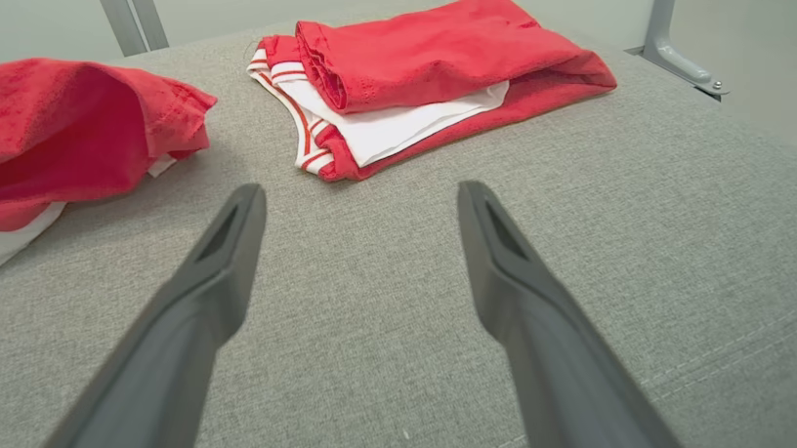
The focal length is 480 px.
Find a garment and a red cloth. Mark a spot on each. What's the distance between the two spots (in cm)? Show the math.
Garment: at (566, 75), depth ≈ 33.3 cm
Red cloth: at (28, 134), depth ≈ 22.3 cm
Gap across the image ≈ 30.5 cm
Depth gap = 33.3 - 22.3 = 11.0 cm
Distance = √(gap across the image² + depth gap²) = √(30.5² + 11.0²) = 32.4 cm
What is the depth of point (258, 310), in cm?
22.6
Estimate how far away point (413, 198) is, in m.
0.270
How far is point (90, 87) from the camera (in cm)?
22.2
